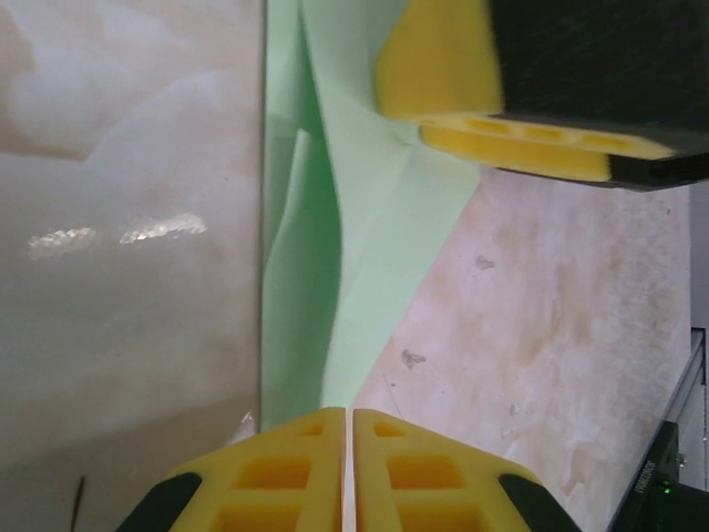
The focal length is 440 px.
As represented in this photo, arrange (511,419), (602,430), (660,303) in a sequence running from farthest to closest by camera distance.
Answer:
(660,303) → (602,430) → (511,419)

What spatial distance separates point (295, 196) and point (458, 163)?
0.073 m

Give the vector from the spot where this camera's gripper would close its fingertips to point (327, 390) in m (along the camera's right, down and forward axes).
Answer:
(-0.006, -0.002, 0.022)

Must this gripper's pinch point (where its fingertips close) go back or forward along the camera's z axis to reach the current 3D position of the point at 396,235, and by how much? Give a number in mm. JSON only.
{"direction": "forward", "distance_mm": 39}

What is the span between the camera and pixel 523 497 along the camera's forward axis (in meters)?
0.059

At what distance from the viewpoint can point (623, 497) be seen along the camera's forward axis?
32.2cm

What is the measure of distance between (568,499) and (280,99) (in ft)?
0.861

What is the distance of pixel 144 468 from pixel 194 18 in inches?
3.55

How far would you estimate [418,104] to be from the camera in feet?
0.307

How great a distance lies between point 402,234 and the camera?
5.33 inches

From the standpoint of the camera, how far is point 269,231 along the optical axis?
0.102m

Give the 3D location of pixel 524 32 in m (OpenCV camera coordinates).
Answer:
(0.026, -0.035, 0.063)

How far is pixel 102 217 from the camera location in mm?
78

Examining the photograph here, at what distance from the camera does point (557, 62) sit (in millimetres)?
63

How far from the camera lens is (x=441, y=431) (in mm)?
153

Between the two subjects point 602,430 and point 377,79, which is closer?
point 377,79

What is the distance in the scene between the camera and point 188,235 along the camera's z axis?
0.291 feet

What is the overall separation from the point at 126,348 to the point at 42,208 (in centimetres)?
2.8

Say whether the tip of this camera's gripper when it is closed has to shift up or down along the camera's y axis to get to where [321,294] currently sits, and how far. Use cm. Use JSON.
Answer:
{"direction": "up", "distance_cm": 2.8}

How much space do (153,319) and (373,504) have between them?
0.054m

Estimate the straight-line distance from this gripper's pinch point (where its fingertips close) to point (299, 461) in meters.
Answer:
0.025

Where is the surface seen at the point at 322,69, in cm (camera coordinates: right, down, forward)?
(-0.6, -5.1, 11.1)

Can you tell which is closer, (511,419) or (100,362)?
(100,362)

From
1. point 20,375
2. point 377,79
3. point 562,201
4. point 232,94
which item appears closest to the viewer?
point 20,375

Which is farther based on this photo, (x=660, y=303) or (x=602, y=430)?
(x=660, y=303)

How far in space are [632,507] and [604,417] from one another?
9.7cm

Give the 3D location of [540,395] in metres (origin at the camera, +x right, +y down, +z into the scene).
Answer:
(0.094, 0.061, 0.210)
